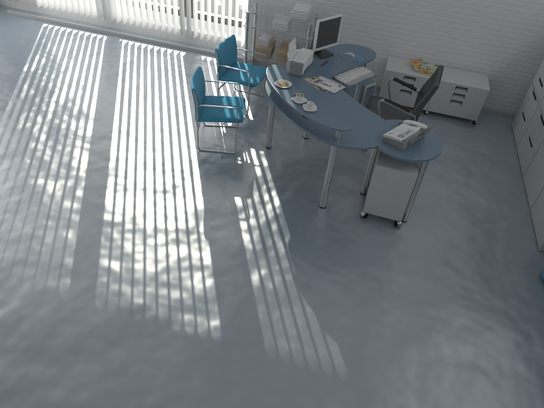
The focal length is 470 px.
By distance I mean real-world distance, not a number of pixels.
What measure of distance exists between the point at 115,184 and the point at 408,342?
9.57ft

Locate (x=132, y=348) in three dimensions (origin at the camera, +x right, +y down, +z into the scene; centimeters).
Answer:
(-94, 97, 318)

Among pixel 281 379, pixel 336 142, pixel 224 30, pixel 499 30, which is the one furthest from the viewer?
pixel 224 30

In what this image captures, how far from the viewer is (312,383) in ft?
10.2

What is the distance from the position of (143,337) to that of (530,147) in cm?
437

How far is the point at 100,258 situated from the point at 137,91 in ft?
8.99

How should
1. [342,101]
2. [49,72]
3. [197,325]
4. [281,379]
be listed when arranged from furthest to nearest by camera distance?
[49,72] > [342,101] > [197,325] > [281,379]

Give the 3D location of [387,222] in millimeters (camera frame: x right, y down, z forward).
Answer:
(1066, 174, 4348)

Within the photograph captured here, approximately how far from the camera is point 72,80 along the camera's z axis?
5.83m

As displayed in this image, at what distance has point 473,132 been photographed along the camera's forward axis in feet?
18.7

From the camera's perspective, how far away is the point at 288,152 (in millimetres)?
5061

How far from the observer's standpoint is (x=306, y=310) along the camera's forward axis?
139 inches

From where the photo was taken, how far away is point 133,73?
611 centimetres

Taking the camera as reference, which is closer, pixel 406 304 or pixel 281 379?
pixel 281 379

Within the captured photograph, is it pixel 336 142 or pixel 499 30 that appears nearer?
pixel 336 142

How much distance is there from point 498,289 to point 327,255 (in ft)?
4.62

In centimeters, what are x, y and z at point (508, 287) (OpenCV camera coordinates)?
(195, 68, 388)

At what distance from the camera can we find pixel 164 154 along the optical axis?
4.85 m

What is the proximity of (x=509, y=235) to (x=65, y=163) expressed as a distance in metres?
4.28

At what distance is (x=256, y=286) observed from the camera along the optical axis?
12.0 feet

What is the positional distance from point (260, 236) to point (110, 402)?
175 centimetres

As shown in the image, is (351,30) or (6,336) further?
(351,30)

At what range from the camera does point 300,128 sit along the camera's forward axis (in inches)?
159
